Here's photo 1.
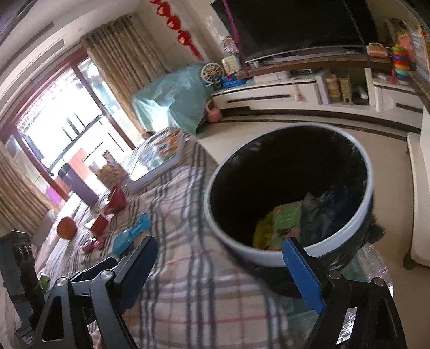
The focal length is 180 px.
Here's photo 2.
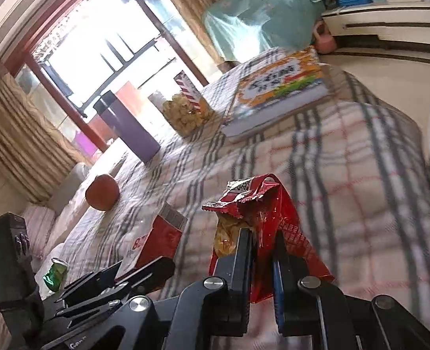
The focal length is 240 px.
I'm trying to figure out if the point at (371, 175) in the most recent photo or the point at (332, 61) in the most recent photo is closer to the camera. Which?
the point at (371, 175) in the most recent photo

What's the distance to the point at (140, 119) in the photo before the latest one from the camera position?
approx. 221.3 cm

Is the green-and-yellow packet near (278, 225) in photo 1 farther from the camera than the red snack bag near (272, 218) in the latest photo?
yep

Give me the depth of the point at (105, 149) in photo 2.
approx. 256.2 cm

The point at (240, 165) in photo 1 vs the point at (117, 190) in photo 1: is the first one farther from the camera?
nope

